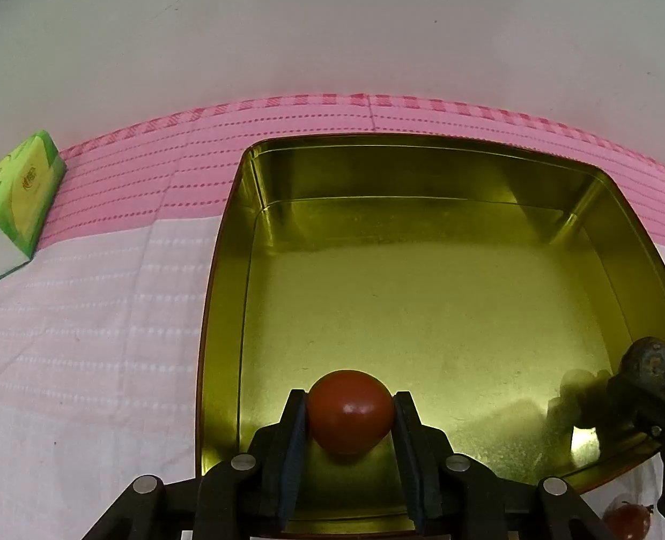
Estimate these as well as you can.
Prompt: If I'm looking through this camera, how far away is the red tomato @ (349, 419) in cm?
Response: 9.7 centimeters

Prompt: Tell me the distance from the viewpoint to the surface at (245, 224). (in cm)
Response: 16.3 centimeters

Prompt: In the actual world, the red tomato @ (349, 419) is how far from the gold tin @ (454, 294) in cm?
Response: 9.8 centimeters

Prompt: Looking at this photo, what's the depth of the gold tin @ (454, 294) in cm?
Response: 16.7 centimeters

Prompt: What depth does the camera see the surface at (170, 136) at in cm?
Response: 26.6 centimeters

Prompt: Guess how far the surface at (562, 174) is from the lens. (in cm)
Response: 17.6 centimeters

